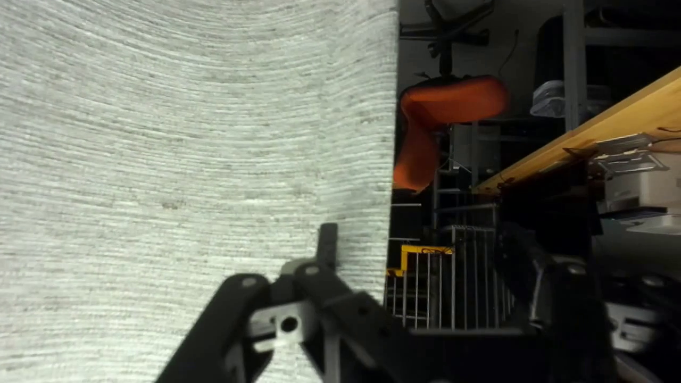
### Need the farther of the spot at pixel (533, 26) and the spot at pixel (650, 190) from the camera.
spot at pixel (533, 26)

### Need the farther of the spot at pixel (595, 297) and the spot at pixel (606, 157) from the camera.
spot at pixel (606, 157)

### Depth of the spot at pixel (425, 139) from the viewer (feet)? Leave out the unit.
7.7

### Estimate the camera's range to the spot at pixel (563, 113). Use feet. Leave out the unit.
7.8

